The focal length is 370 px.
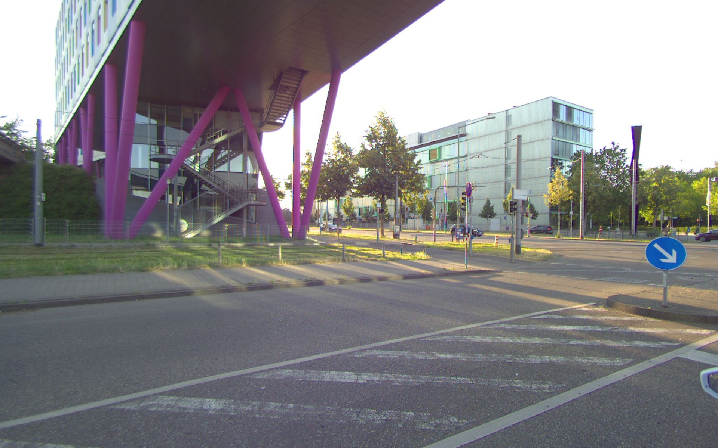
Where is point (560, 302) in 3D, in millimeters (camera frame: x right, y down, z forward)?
(4030, 1484, 7478)

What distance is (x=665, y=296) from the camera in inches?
286

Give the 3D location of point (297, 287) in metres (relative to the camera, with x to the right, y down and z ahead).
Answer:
(-1.63, 1.48, 9.27)

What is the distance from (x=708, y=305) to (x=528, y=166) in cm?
7749

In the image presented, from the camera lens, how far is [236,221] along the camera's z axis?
35094 mm

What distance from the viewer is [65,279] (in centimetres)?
895

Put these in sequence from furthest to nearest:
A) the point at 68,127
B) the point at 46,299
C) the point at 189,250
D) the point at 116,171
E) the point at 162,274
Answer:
the point at 68,127 → the point at 116,171 → the point at 189,250 → the point at 162,274 → the point at 46,299

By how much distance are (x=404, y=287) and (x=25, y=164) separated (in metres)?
36.4

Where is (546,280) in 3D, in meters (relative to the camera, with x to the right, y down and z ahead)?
(5.39, 1.53, 10.75)

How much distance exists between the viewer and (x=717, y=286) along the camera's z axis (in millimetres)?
9552

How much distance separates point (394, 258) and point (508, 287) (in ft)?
21.9

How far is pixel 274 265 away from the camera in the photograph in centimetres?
1237

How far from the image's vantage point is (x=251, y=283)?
9265mm

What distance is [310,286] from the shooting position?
31.2 ft

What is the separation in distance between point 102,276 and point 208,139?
2241cm

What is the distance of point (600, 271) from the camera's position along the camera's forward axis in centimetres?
1286

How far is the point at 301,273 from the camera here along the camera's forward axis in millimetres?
11090

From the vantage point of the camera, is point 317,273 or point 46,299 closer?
point 46,299

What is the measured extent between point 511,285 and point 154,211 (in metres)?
31.7

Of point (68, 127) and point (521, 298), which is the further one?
point (68, 127)

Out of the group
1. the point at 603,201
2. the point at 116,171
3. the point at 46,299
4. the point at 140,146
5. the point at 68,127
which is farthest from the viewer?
the point at 603,201

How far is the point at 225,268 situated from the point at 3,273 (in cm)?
525

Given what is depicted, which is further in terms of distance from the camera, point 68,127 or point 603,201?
point 603,201
